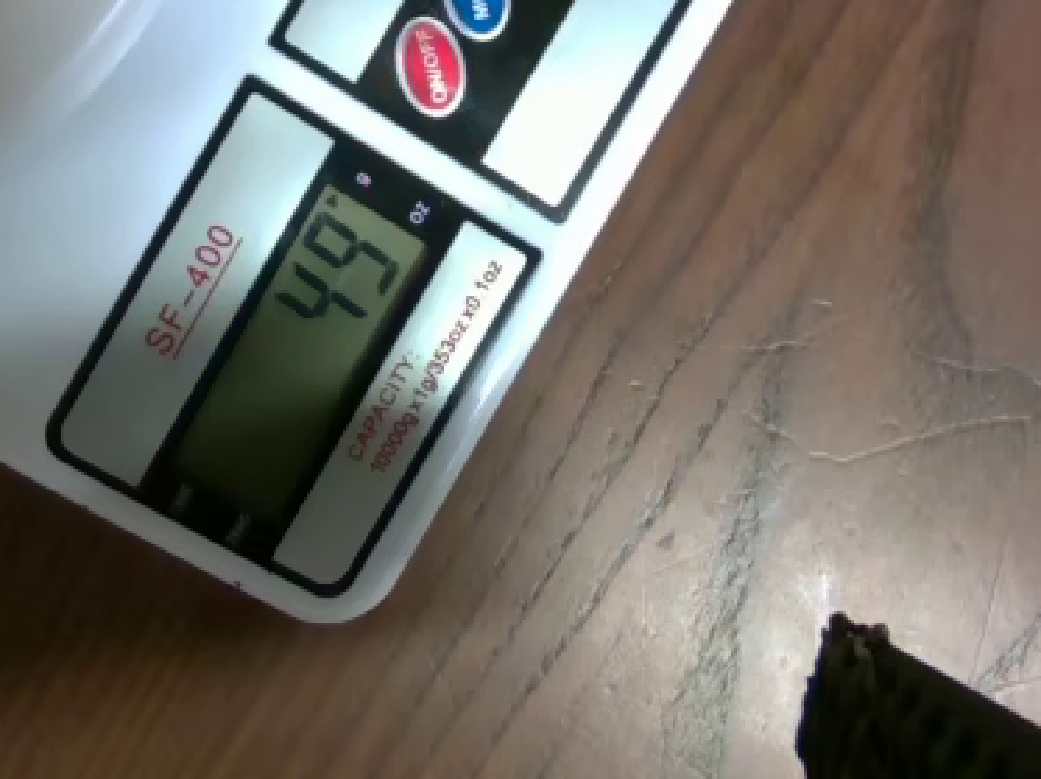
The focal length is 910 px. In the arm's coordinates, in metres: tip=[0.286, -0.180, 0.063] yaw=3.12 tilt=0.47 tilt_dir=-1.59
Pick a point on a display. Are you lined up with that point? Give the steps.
Display: pixel (252, 450)
Spot straight below the gripper: (385, 573)
Offset right in the image ~ -0.022 m
Offset up in the image ~ 0.021 m
Image right, in the arm's axes = (cos(yaw), sin(yaw)) = (cos(3.12), sin(3.12)) = (-1.000, 0.022)
Image up, in the arm's axes = (-sin(yaw), cos(yaw)) = (-0.022, -1.000)
Move = offset right * image right + offset up * image up = -0.022 * (-1.000, 0.022) + 0.021 * (-0.022, -1.000) = (0.022, -0.021) m
Goal = tip + move = (0.286, -0.180) + (0.022, -0.021) = (0.308, -0.201) m
Length of the move = sqrt(0.022**2 + (-0.021)**2) = 0.030 m
Lined up (within 0.02 m)? 0.030 >= 0.02, so no
